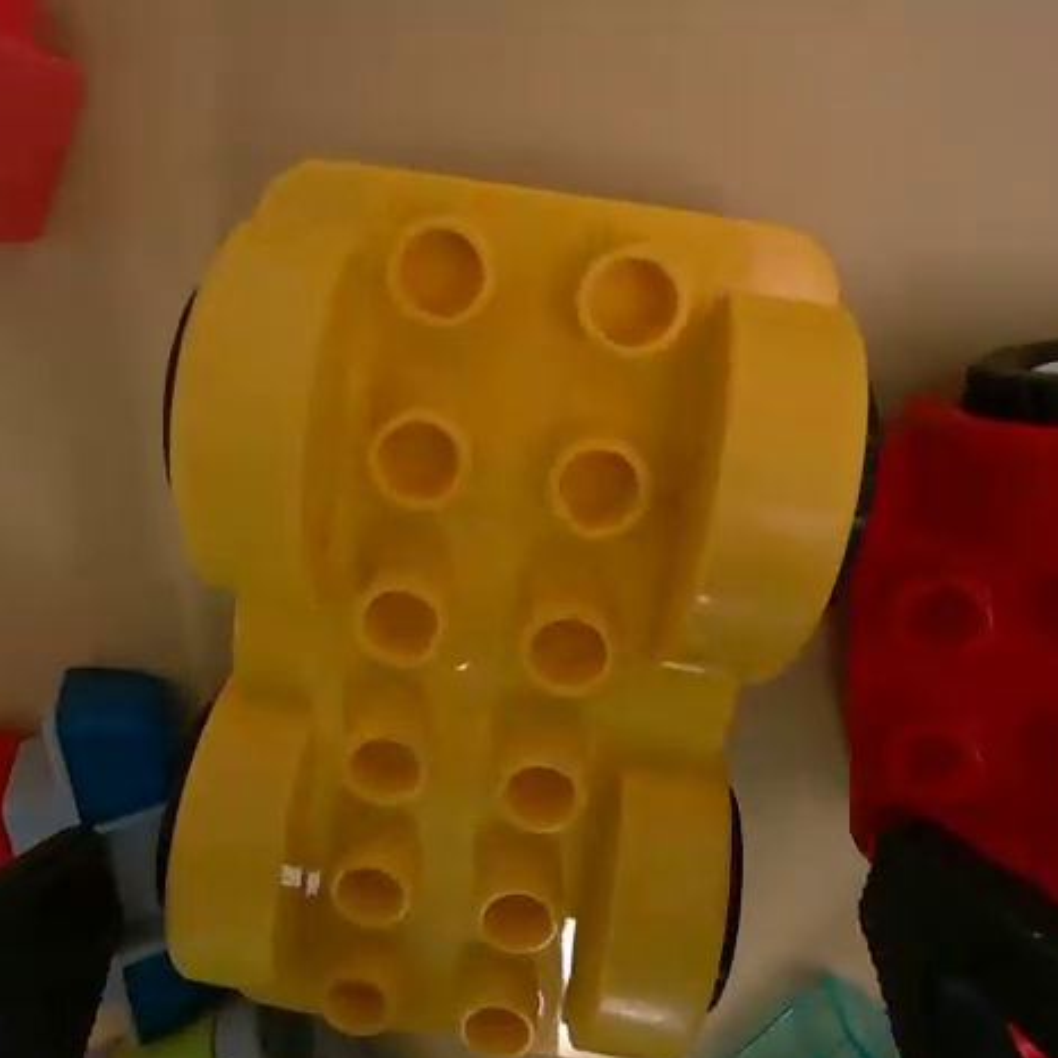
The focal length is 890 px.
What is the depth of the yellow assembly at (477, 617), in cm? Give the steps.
Physical size ≈ 5.4 cm
Opposite edges: (207, 578), (785, 662)
Size in pixels = √((785 − 207)² + (662 − 578)²) = 584 px
Depth = focal length × physical size / size in pixels = 890 × 5.4 / 584 = 8.2 cm
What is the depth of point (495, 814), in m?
0.09
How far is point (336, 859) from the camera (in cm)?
9.5
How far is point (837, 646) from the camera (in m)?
0.11
